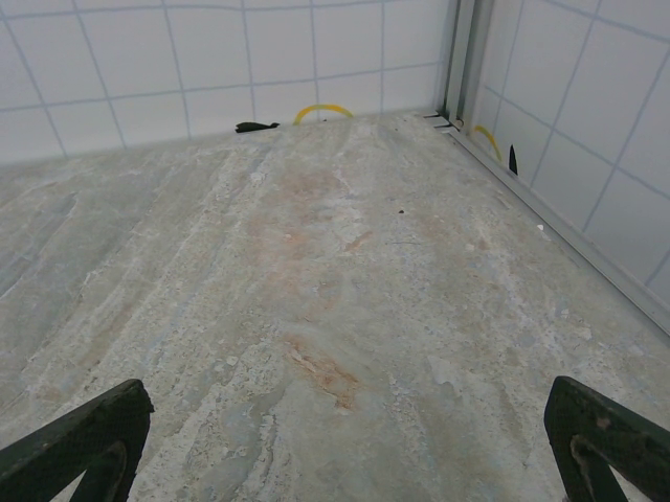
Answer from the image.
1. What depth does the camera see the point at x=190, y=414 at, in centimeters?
Approximately 19.6 cm.
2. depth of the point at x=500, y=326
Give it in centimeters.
Approximately 23.3 cm.
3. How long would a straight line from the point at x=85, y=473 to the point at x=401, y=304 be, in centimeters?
Approximately 18.8 cm.
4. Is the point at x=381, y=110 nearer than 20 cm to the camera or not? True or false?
False.
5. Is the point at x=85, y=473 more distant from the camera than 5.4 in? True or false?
False.
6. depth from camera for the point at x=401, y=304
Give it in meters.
Approximately 0.247 m.
